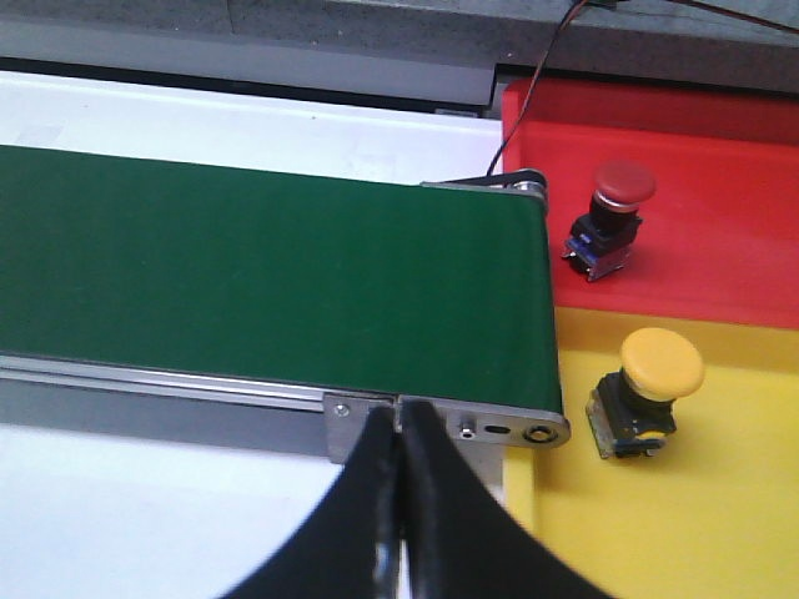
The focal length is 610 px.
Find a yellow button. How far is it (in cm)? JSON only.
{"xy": [662, 362], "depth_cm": 28.7}
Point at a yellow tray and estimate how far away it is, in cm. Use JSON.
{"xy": [692, 521], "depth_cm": 31.4}
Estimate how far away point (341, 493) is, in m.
0.08
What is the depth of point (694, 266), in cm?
43.0
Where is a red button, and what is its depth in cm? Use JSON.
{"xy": [626, 181], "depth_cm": 36.9}
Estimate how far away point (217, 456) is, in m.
0.33
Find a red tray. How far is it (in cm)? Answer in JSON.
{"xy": [714, 256], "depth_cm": 43.7}
